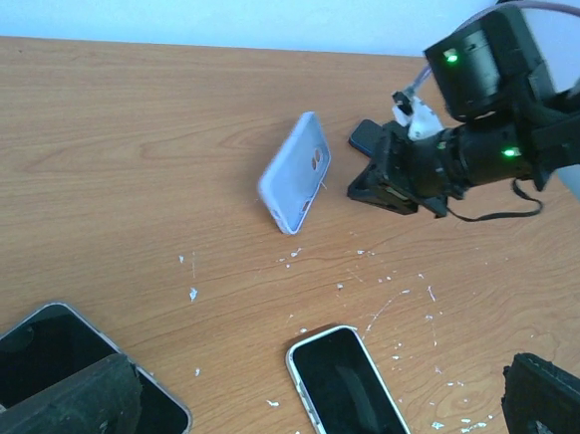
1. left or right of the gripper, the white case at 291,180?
left
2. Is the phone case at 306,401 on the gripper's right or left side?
left
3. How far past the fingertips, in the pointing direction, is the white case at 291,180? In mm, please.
355 millimeters
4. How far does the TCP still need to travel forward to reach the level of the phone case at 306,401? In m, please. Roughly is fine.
0.17 meters
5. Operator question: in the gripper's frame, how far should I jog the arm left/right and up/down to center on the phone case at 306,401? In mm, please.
left by 11 millimeters; down by 195 millimeters
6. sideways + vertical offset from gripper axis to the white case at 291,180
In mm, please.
left by 33 millimeters; down by 56 millimeters
